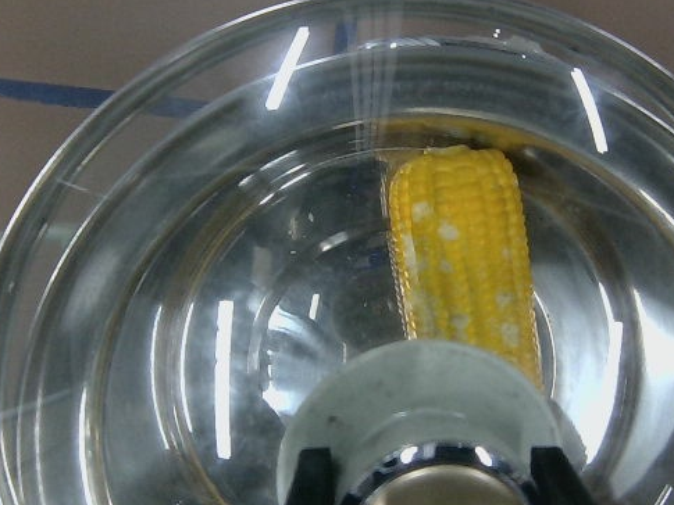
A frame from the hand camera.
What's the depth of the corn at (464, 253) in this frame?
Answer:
As far as I can tell, the corn at (464, 253) is 0.222 m from the camera.
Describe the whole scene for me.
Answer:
The camera looks down into a shiny, round silver container with a piece of yellow corn lying inside. A pale round object and dark parts, possibly belonging to the gripper, show at the bottom edge. The container sits on a brownish surface with dark blue lines, and bright streaks of light reflect off it.
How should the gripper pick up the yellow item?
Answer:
Gently, gripping across its narrower sides.
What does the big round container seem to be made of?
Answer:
Shiny metal, probably stainless steel.
